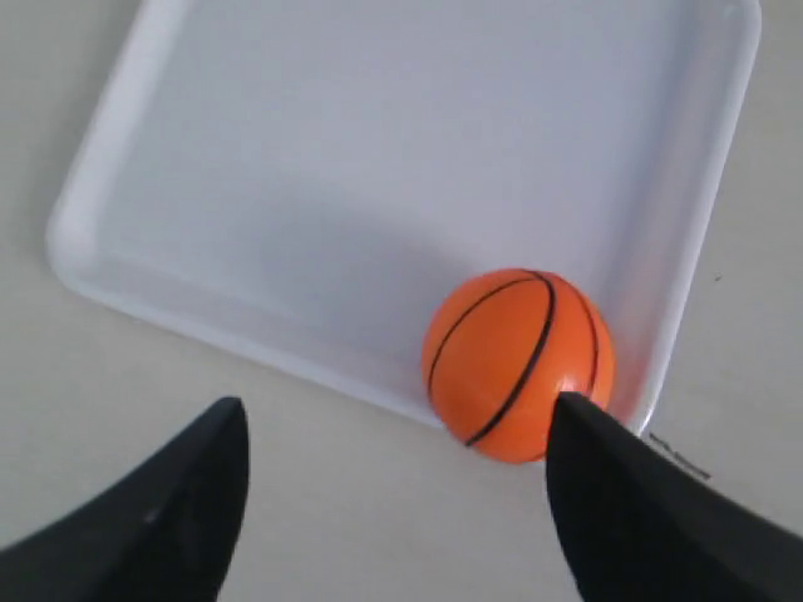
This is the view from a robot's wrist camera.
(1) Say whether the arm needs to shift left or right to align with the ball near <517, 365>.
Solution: right
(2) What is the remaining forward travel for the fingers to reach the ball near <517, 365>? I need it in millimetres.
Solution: 41
